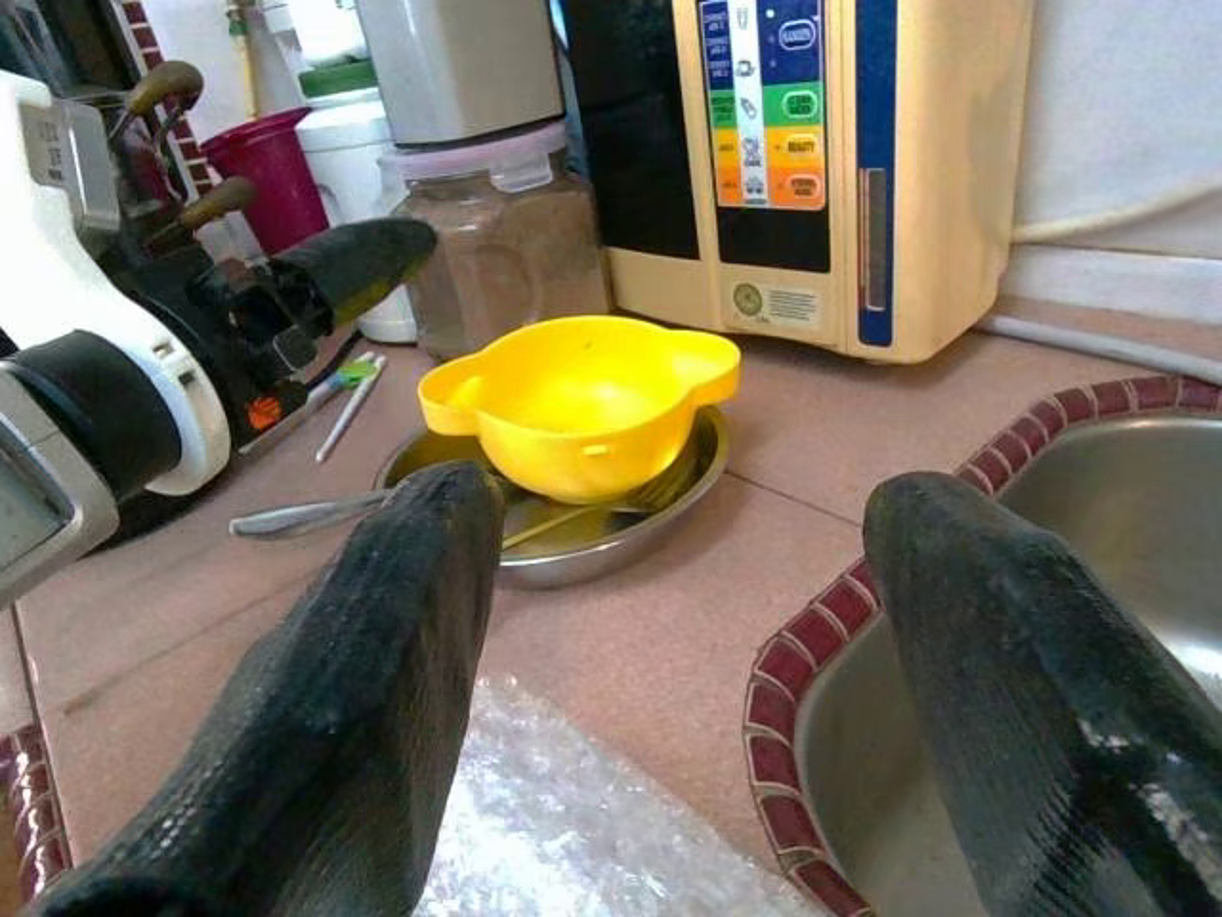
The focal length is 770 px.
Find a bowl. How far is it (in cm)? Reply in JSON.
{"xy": [579, 405], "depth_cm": 38.8}
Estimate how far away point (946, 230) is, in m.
0.370
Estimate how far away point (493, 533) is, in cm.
10.3
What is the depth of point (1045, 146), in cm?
44.7
